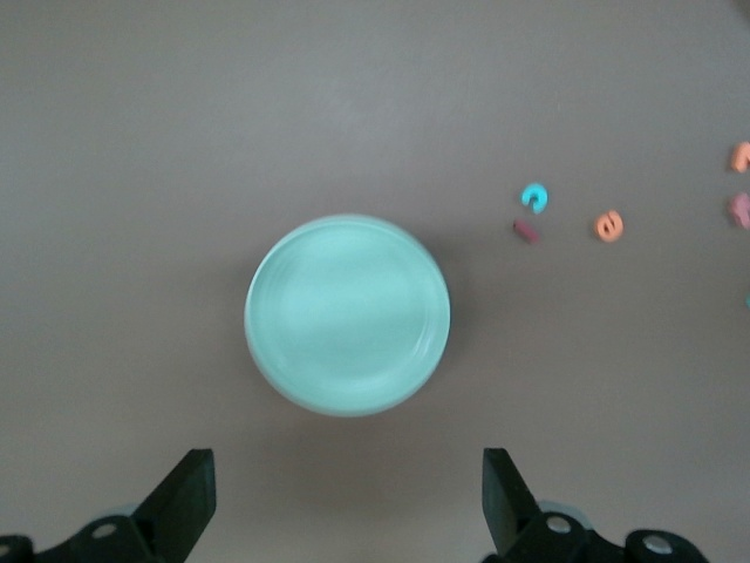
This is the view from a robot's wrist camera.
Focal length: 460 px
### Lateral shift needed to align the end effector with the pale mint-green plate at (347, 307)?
2.2 cm left or so.

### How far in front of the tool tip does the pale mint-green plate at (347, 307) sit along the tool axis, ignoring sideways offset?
Roughly 29.5 cm ahead of the tips.

